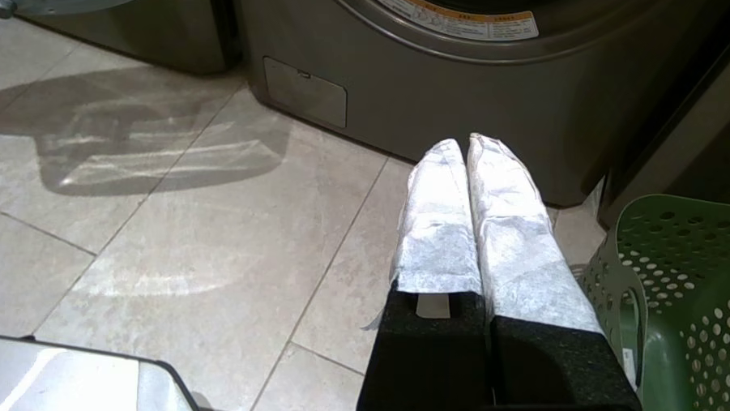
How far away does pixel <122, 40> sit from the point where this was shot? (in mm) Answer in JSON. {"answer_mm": 1110}
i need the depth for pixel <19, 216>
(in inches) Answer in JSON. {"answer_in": 37.2}
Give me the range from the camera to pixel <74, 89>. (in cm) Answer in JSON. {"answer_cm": 110.0}
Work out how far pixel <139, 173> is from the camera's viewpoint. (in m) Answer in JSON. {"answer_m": 1.002}
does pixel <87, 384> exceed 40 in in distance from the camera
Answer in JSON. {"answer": false}
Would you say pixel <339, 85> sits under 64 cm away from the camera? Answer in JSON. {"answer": false}
